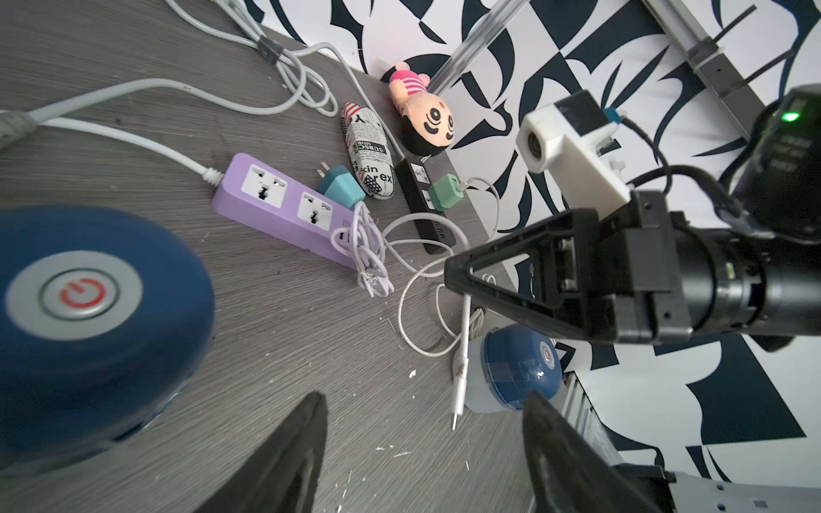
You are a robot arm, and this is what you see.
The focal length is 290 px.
Question: Relative to the hand, does the purple power strip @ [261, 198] fall on the left or right? Format: JSON
Answer: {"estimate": "left"}

Question: Teleop check — nudging the hand 18 inches forward, would it still be short of the purple power strip? Format: JSON
Answer: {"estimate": false}

Question: From the hand camera, give the purple power strip's vertical offset from the gripper centerline. [inches] Format: JSON Use signs: + is down.
Answer: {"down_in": -0.3}

